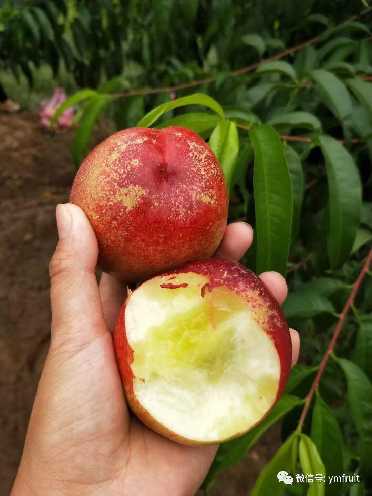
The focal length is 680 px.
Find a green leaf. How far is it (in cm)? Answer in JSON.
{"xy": [271, 200], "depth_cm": 49.2}
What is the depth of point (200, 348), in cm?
46.2
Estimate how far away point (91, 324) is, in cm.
47.5
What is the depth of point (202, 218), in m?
0.462
